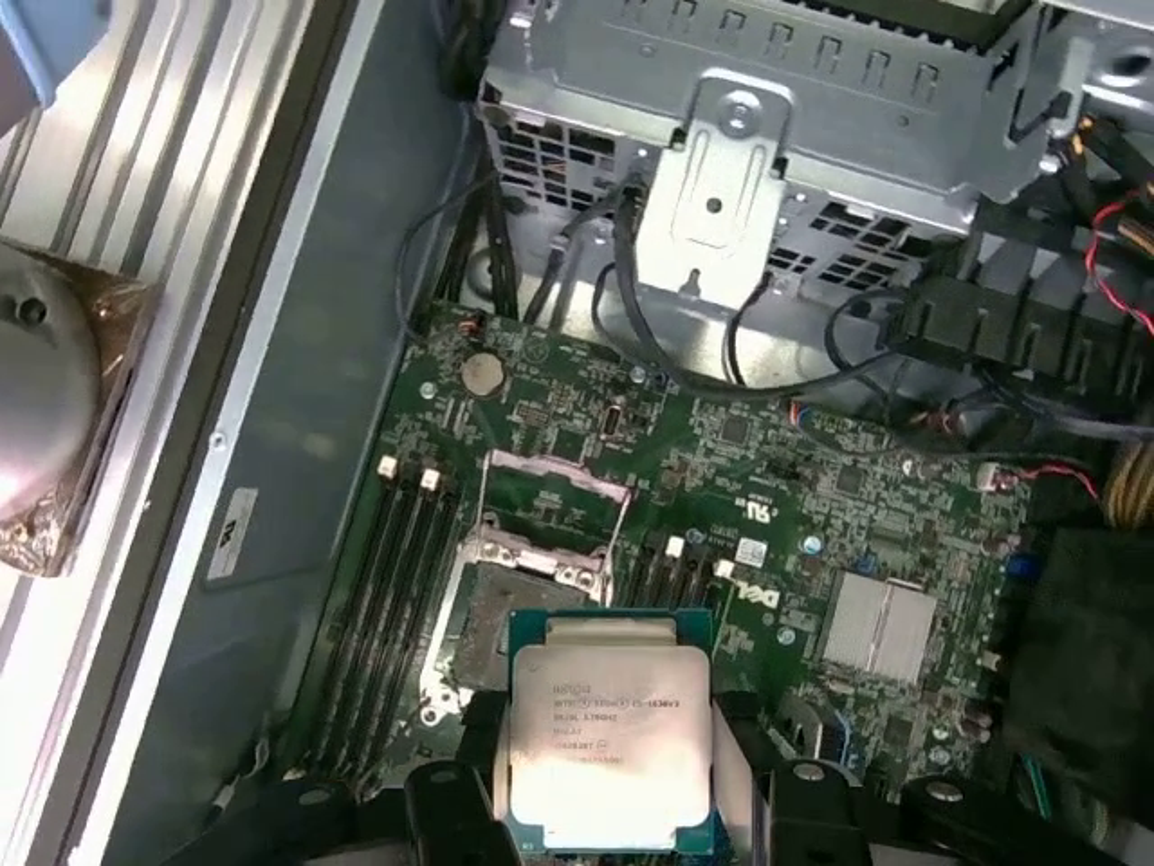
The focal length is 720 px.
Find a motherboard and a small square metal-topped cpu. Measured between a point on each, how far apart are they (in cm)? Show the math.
Motherboard: pixel (547, 473), depth ≈ 34.0 cm
Small square metal-topped cpu: pixel (610, 735), depth ≈ 15.2 cm
Offset in the image plane ≈ 5.1 cm
Depth offset = 34.0 - 15.2 = 18.8 cm
Total distance = √(offset in the image plane² + depth offset²) = √(5.1² + 18.8²) = 19.5 cm
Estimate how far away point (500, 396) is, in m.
0.343
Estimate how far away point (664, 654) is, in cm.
15.4
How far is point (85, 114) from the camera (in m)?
0.377
